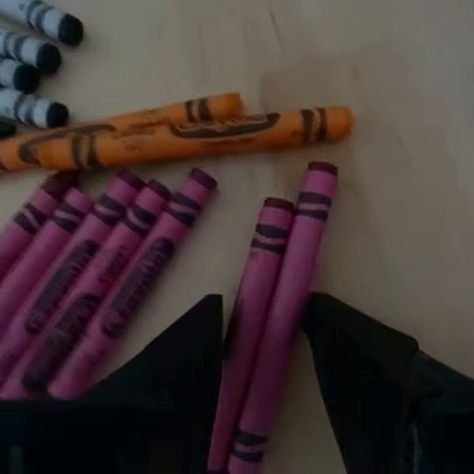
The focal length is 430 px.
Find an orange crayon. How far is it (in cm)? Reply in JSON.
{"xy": [294, 129], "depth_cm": 11.5}
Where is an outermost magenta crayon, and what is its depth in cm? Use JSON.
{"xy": [95, 349], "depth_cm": 11.0}
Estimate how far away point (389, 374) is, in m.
0.068
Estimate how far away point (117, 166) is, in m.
0.120
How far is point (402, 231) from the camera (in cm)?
11.4
